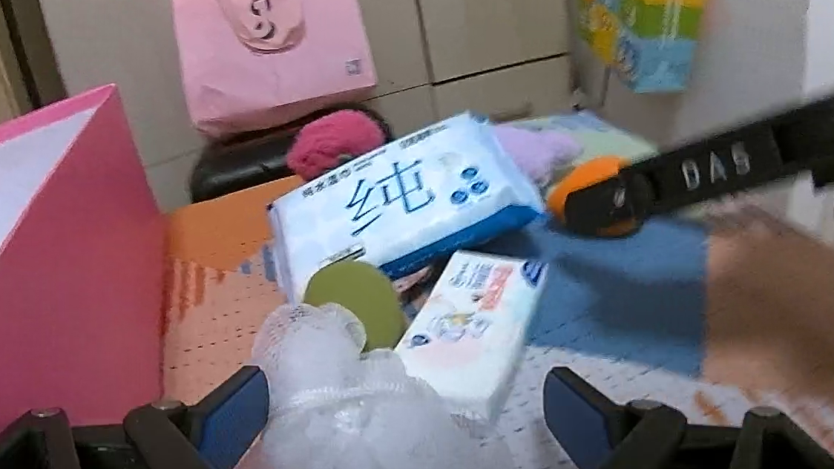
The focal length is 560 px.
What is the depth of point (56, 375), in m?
0.125
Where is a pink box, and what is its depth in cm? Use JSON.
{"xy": [50, 191], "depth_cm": 15.6}
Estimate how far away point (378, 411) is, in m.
0.116
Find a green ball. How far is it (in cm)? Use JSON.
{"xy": [355, 286], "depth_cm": 21.6}
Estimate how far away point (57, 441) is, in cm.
8.0
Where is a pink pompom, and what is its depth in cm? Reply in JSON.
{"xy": [342, 135], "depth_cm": 30.4}
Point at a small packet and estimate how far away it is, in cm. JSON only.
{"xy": [466, 339], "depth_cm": 19.7}
